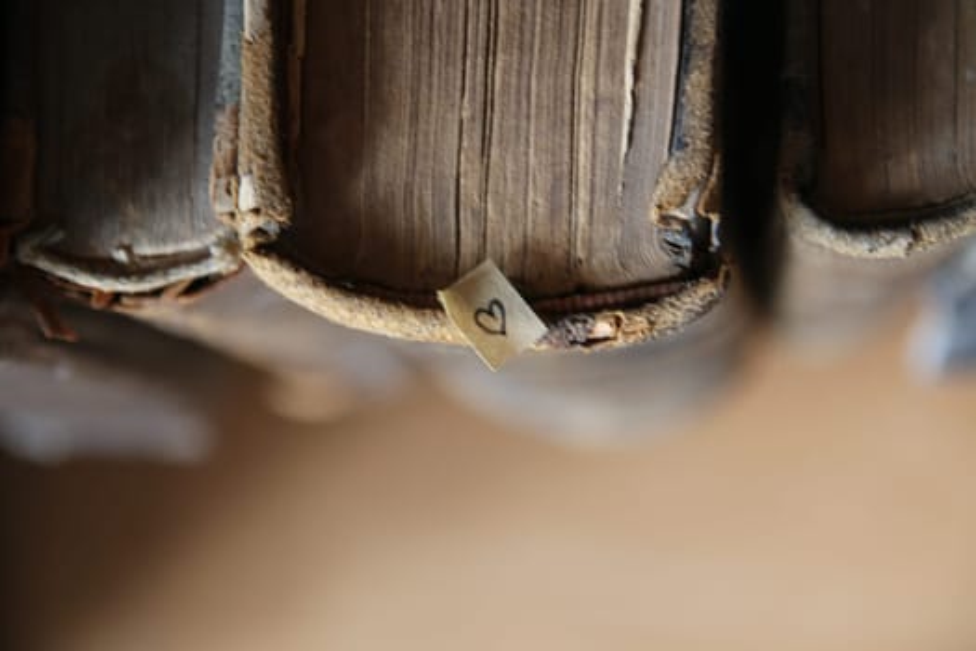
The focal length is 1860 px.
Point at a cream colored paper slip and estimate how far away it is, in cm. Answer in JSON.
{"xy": [491, 315], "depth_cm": 19.5}
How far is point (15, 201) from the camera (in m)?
0.21
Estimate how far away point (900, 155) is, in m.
0.21
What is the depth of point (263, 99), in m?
0.19
